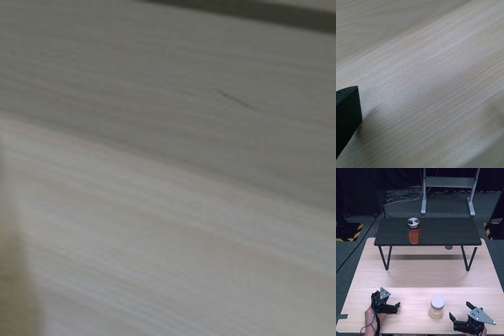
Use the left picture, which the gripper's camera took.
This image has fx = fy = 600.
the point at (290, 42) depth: 458 millimeters
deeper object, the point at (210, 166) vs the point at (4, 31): The point at (4, 31)
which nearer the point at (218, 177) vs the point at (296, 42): The point at (218, 177)
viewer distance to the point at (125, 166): 315 millimeters
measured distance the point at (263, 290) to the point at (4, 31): 331 millimeters
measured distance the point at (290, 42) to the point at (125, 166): 202 millimeters
